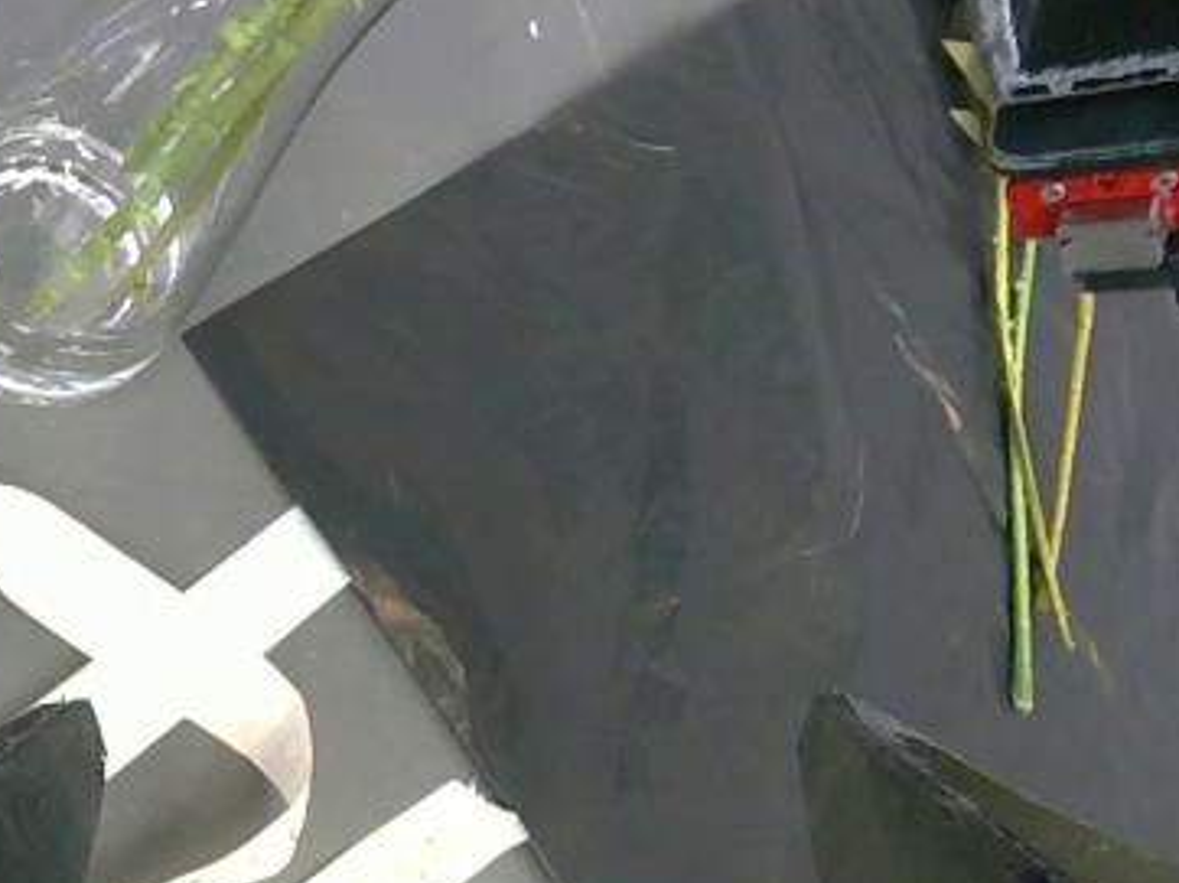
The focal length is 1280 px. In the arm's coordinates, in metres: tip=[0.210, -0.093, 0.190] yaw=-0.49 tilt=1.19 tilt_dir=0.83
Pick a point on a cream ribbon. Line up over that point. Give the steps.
Cream ribbon: at (161, 728)
Going straight down, the gripper lands at: (44, 807)
Gap right in the image ≈ 0.026 m
Gap up in the image ≈ 0.021 m
Image right, in the arm's axes = (cos(yaw), sin(yaw)) = (cos(-0.49), sin(-0.49)) = (0.882, -0.471)
Image up, in the arm's axes = (-sin(yaw), cos(yaw)) = (0.471, 0.882)
Move = gap right · image right + gap up · image up = 0.026 · (0.882, -0.471) + 0.021 · (0.471, 0.882) = (0.033, 0.006) m
Target = tip + move = (0.210, -0.093) + (0.033, 0.006) = (0.243, -0.087) m
Length of the move = √(0.033² + 0.006²) = 0.034 m
Lined up to begin with (within 0.02 m)? 0.034 ≥ 0.02, so no
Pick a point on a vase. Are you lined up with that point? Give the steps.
Vase: at (79, 223)
Going straight down, the gripper lands at: (44, 807)
Gap right in the image ≈ -0.005 m, after correcting for the viewing angle (in raw pixels, the point is right of the landing spot)
Gap up in the image ≈ 0.148 m
Image right, in the arm's axes = (cos(yaw), sin(yaw)) = (cos(-0.49), sin(-0.49)) = (0.882, -0.471)
Image up, in the arm's axes = (-sin(yaw), cos(yaw)) = (0.471, 0.882)
Move = gap right · image right + gap up · image up = -0.005 · (0.882, -0.471) + 0.148 · (0.471, 0.882) = (0.065, 0.133) m
Target = tip + move = (0.210, -0.093) + (0.065, 0.133) = (0.275, 0.040) m
Length of the move = √(0.065² + 0.133²) = 0.148 m
Lined up (within 0.02 m)? 0.148 ≥ 0.02, so no
